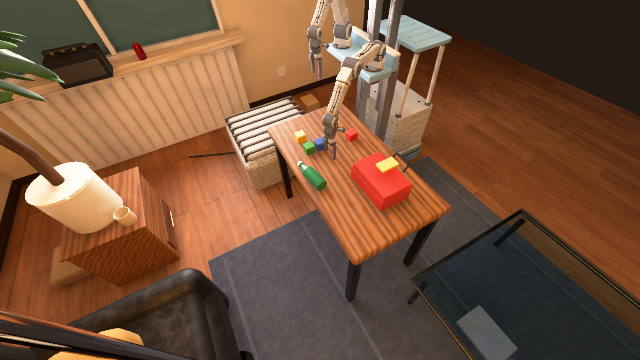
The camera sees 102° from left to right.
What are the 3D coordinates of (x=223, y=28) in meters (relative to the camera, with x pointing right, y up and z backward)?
(-0.923, 1.449, -2.511)

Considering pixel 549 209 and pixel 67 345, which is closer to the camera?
pixel 67 345

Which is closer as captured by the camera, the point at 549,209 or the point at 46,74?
the point at 46,74

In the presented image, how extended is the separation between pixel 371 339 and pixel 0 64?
2145 mm

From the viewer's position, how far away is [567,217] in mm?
2134

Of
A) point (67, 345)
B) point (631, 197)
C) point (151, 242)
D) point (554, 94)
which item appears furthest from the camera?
point (554, 94)

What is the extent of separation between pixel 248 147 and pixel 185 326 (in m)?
1.360

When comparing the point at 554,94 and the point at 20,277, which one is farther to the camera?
the point at 554,94

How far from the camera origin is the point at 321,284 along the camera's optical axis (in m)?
1.851

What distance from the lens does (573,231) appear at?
2055 mm

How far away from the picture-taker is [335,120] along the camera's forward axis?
1.361 meters

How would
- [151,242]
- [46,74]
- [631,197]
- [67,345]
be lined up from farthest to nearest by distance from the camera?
[631,197], [151,242], [46,74], [67,345]

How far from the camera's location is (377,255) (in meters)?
1.970

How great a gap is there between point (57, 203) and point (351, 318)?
1.781 m

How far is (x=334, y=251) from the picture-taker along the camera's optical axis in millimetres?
2003

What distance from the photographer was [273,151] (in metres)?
2.199

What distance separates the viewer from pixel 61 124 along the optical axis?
7.436 ft

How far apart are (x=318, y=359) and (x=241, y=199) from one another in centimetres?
139.4

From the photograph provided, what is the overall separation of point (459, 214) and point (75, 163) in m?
2.673

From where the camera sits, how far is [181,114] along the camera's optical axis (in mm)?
2708

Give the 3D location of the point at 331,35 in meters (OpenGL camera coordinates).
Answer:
(0.136, 1.704, -3.097)

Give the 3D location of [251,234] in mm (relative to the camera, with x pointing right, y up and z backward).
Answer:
(-560, -446, -2147)

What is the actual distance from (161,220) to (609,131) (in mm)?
4375
